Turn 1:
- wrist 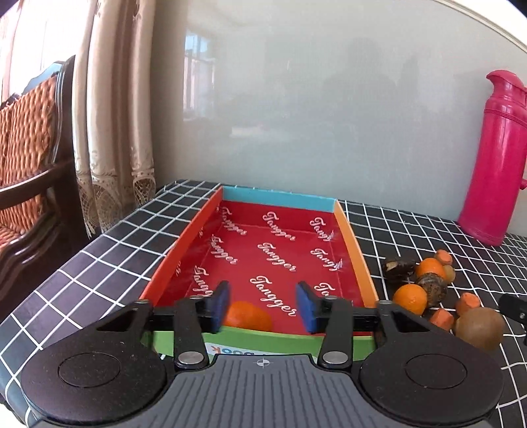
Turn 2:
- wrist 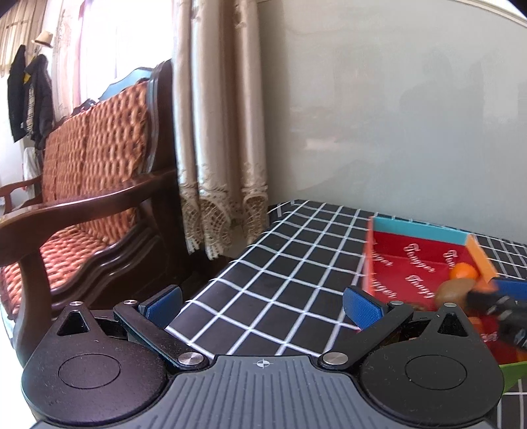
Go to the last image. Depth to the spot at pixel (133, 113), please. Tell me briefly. 0.583 m.
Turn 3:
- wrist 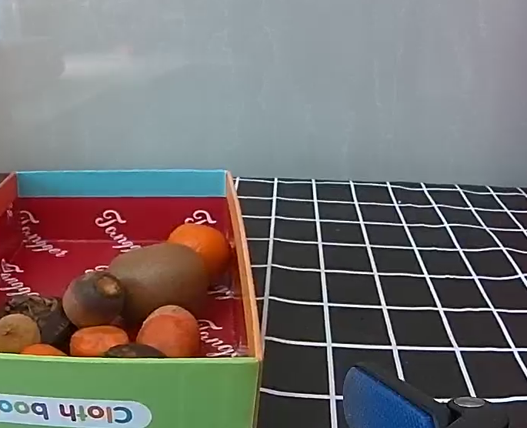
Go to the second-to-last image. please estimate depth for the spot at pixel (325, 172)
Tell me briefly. Somewhere near 0.554 m.
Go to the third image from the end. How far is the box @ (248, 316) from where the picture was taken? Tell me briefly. Close to 0.171 m.
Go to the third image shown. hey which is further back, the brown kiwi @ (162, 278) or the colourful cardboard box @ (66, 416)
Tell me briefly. the brown kiwi
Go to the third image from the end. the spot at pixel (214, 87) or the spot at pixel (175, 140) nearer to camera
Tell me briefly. the spot at pixel (214, 87)
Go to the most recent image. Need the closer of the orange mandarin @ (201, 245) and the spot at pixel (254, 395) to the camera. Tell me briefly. The spot at pixel (254, 395) is in front.
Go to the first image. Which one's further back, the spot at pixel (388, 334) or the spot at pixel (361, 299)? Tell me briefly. The spot at pixel (361, 299) is farther.
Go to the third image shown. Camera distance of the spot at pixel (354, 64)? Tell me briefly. Approximately 0.595 m.
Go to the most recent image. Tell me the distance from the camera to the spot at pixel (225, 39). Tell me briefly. Roughly 0.590 m from the viewpoint.
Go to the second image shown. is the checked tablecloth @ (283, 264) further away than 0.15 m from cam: yes
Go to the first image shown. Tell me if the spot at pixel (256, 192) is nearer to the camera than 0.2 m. no
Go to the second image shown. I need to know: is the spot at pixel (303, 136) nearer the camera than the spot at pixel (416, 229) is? no
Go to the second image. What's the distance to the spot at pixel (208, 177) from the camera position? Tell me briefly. The spot at pixel (208, 177) sits about 0.517 m away.
